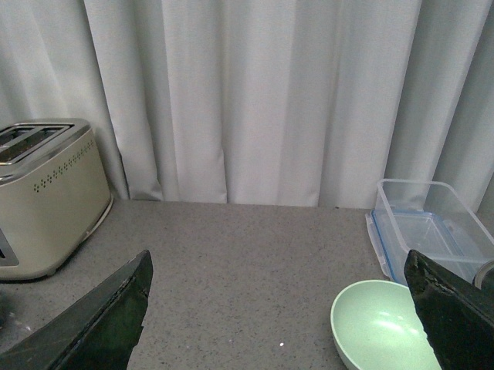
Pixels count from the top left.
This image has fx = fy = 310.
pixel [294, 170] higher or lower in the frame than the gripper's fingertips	higher
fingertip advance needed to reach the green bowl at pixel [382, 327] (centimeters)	17.4
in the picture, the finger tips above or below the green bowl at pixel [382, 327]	above
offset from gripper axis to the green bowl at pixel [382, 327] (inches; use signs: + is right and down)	6.5, 11.0
